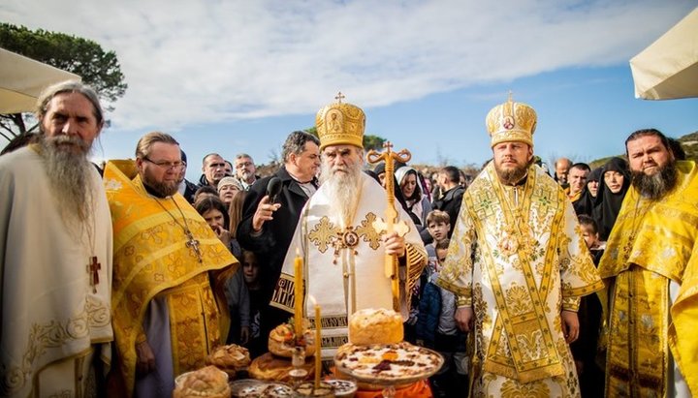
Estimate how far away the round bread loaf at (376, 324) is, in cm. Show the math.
Edge pixels: (348, 328), (403, 326)
Real size ~ 29.3 cm
Apparent size = sqrt((403 - 348)**2 + (328 - 326)**2) = 55 px
Focal length ~ 440 px
Distance from the camera = focal length * real size / apparent size = 440 * 29.3 / 55 = 234.4 cm
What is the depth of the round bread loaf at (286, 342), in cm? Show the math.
Edge pixels: (267, 340), (314, 340)
Real size ~ 26.7 cm
Apparent size = 314 - 267 = 47 px
Distance from the camera = focal length * real size / apparent size = 440 * 26.7 / 47 = 250.0 cm
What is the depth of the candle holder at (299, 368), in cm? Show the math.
Edge pixels: (302, 347), (295, 386)
Real size ~ 20.6 cm
Apparent size = sqrt((302 - 295)**2 + (386 - 347)**2) = 40 px
Distance from the camera = focal length * real size / apparent size = 440 * 20.6 / 40 = 226.6 cm
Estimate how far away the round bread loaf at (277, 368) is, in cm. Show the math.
Edge pixels: (249, 365), (314, 371)
Real size ~ 35.4 cm
Apparent size = sqrt((314 - 249)**2 + (371 - 365)**2) = 65 px
Distance from the camera = focal length * real size / apparent size = 440 * 35.4 / 65 = 239.6 cm
